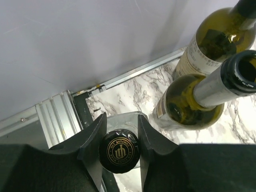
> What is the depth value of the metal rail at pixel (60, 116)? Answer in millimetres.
398 mm
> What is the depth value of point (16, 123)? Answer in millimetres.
397 mm
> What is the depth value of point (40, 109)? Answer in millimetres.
402 mm
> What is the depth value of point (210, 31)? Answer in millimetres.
203 mm
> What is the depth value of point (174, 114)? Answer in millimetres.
195 mm
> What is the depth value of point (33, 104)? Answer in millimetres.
397 mm
